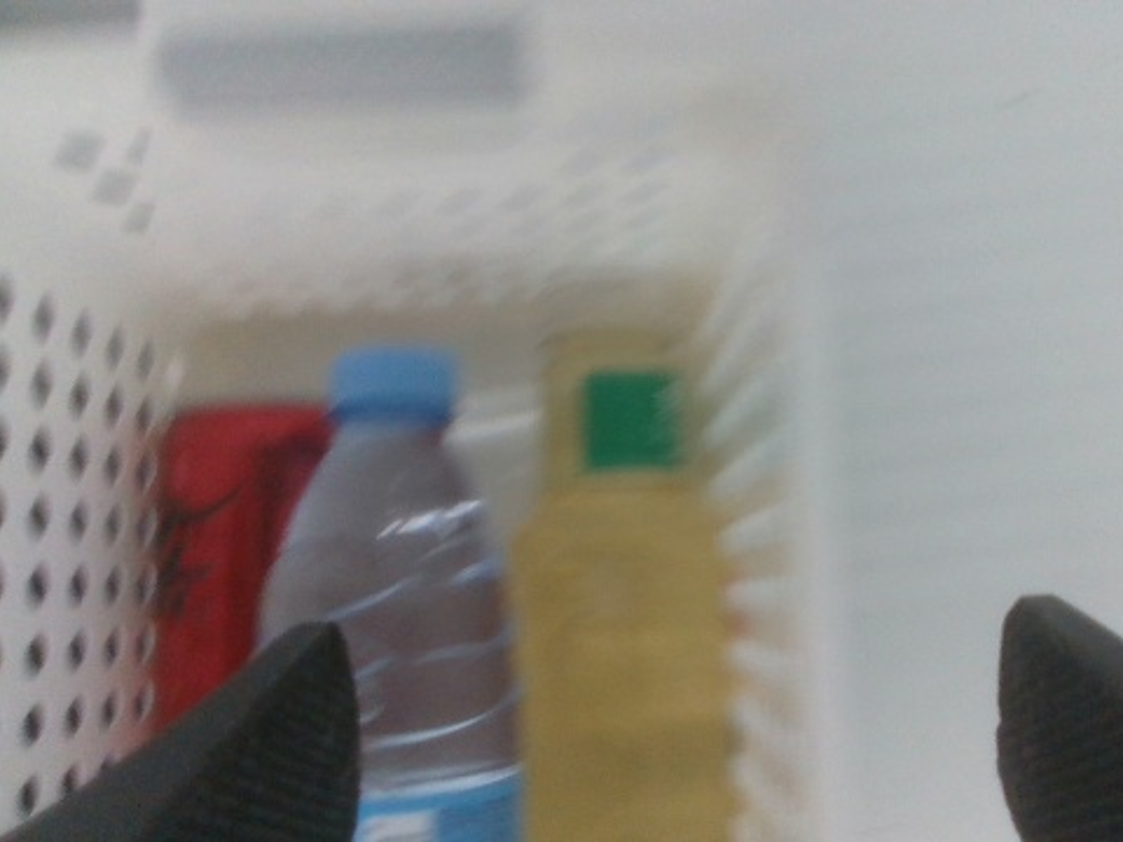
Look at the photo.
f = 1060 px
The length of the blue cap located at column 394, row 382 is what? In inches, please. Return JSON.
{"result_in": 1.1}
What width must the gripper clear to close on the blue cap located at column 394, row 382? In inches, please. Return JSON.
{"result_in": 0.6}
How far into the scene is the blue cap located at column 394, row 382, counting from the camera? In inches, please. Return JSON.
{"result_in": 9.7}
